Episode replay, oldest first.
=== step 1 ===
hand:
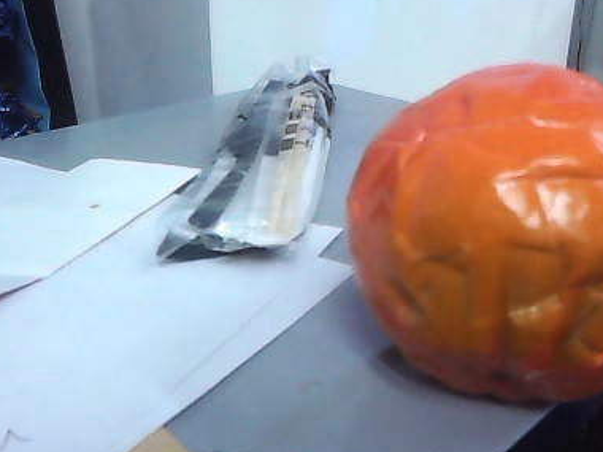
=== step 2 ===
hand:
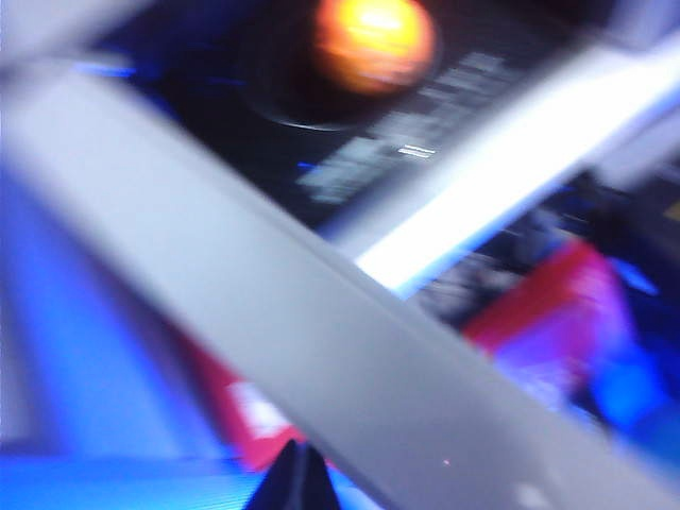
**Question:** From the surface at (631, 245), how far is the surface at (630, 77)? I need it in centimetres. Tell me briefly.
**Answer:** Somewhere around 28.6 centimeters.

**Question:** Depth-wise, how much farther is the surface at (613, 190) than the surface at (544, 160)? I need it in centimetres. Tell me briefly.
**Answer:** by 25.0 centimeters

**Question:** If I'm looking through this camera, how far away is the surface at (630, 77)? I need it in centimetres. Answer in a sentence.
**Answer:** It's about 39.5 centimeters away.

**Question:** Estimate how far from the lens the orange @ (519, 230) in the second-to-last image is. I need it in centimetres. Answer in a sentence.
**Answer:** The depth is 13.6 centimeters.

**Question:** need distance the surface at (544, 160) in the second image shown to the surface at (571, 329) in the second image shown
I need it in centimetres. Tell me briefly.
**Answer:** About 27.6 centimeters apart.

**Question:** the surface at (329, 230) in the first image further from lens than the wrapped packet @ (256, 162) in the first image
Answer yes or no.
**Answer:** no

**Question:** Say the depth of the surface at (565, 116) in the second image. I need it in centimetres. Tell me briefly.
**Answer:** 39.3 centimeters from the camera.

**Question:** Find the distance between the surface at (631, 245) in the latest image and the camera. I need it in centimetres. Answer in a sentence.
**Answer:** The depth is 61.4 centimeters.

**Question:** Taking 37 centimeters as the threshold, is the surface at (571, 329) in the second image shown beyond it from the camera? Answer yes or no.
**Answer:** yes

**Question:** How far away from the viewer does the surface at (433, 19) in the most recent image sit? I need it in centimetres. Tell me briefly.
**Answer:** Approximately 41.7 centimeters.

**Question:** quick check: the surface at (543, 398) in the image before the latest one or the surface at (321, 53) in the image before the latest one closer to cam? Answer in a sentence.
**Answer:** The surface at (543, 398) in the image before the latest one is the nearer one.

